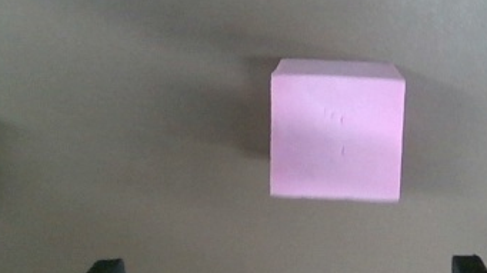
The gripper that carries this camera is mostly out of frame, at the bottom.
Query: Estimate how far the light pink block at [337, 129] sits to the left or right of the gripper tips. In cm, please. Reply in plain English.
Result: The left/right displacement of the light pink block at [337, 129] relative to the tool tip is 1.7 centimeters right.
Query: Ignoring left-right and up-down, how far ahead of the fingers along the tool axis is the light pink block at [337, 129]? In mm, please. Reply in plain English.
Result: In the pointing direction, the distance still to close between the jaws and the light pink block at [337, 129] is 103 millimeters.
